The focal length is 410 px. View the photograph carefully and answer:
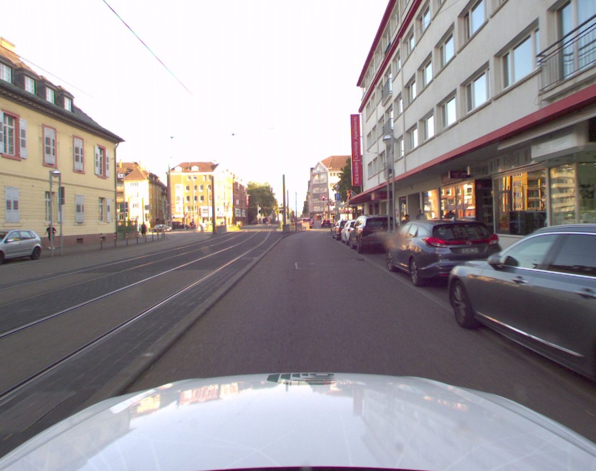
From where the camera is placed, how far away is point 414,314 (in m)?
6.70

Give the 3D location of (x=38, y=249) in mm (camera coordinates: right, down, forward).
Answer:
(-12352, 633, 19467)

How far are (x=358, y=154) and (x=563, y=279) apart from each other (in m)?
40.6

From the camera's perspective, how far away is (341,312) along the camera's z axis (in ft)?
22.1

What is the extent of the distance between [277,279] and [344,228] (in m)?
14.4

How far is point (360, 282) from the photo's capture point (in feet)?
32.7

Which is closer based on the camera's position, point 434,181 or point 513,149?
point 513,149

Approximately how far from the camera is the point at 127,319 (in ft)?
20.5

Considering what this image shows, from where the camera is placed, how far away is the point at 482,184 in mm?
17505

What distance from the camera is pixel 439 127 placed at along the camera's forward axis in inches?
776

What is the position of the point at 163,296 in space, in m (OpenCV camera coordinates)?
(-2.62, 1.17, 8.08)

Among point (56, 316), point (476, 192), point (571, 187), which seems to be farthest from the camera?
point (476, 192)

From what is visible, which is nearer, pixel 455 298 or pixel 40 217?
pixel 455 298

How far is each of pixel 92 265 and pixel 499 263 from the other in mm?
15846

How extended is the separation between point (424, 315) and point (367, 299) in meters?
1.43

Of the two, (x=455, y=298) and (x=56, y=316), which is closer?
(x=455, y=298)

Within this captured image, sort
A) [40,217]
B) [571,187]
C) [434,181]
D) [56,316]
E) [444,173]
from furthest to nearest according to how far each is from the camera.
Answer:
[40,217]
[434,181]
[444,173]
[571,187]
[56,316]

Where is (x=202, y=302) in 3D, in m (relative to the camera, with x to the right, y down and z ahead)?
(-1.68, 1.17, 7.31)

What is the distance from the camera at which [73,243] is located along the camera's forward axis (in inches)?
1149

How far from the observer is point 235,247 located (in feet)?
76.9

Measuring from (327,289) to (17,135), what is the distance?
23.2 meters

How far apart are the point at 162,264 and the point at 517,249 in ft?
39.5

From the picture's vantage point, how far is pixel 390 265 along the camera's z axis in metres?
11.8
